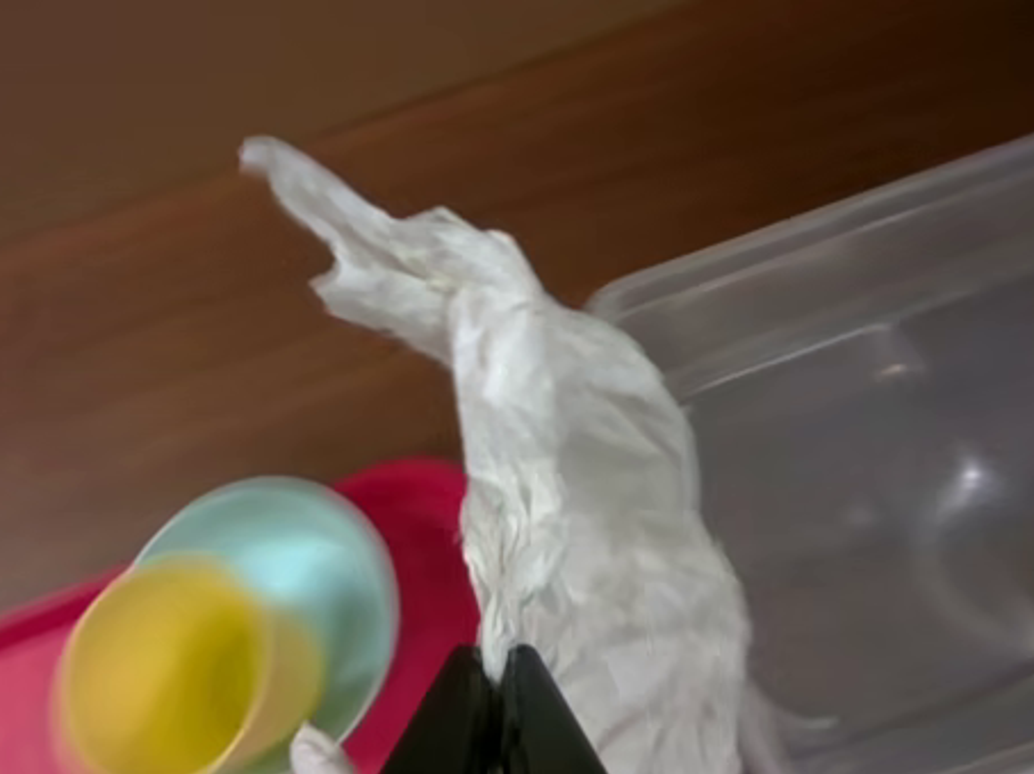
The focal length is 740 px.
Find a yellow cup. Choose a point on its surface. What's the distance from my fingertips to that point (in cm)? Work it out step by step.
Where the fingertips would meet: at (490, 679), depth ≈ 9.5 cm
Yellow cup: at (192, 668), depth ≈ 28.1 cm
Ahead = object depth − fingertip depth = 28.1 − 9.5 = 18.6 cm
Right of the fingertips ≈ -11.4 cm
Down from the fingertips ≈ 6.5 cm
Distance = √(ahead² + right² + down²) = √(18.6² + (-11.4)² + 6.5²) = 22.8 cm
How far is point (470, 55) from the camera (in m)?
0.437
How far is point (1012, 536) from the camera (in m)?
0.309
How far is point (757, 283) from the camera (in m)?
0.287
